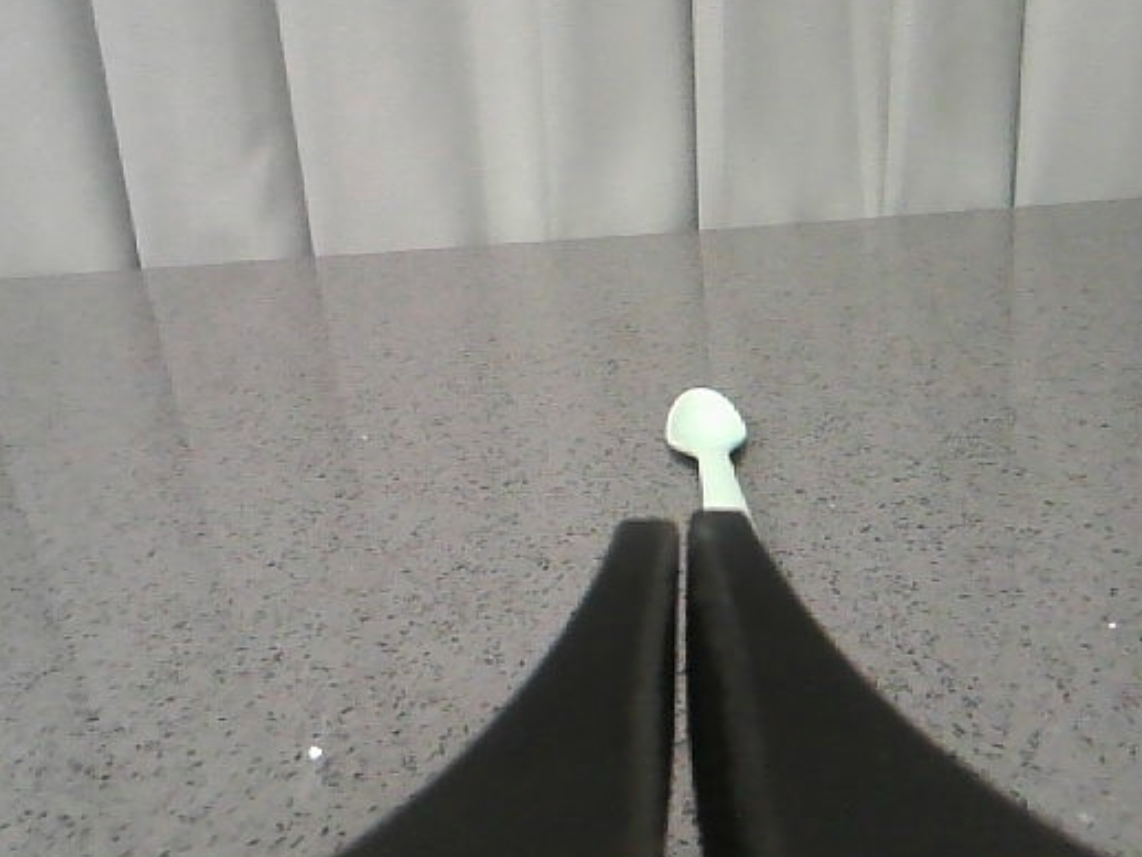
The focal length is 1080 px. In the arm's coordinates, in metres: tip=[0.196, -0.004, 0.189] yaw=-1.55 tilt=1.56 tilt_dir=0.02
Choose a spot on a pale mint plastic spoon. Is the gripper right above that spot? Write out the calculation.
Pale mint plastic spoon: pixel (710, 432)
Spot straight below the gripper: below the image
Gap right in the image ~ 0.018 m
Gap up in the image ~ 0.287 m
Image right, in the arm's axes = (cos(yaw), sin(yaw)) = (cos(-1.55), sin(-1.55)) = (0.021, -1.000)
Image up, in the arm's axes = (-sin(yaw), cos(yaw)) = (1.000, 0.021)
Move = gap right * image right + gap up * image up = 0.018 * (0.021, -1.000) + 0.287 * (1.000, 0.021) = (0.287, -0.012) m
Goal = tip + move = (0.196, -0.004) + (0.287, -0.012) = (0.483, -0.016) m
Length of the move = sqrt(0.287**2 + (-0.012)**2) = 0.287 m
Lined up (within 0.02 m)? 0.287 >= 0.02, so no
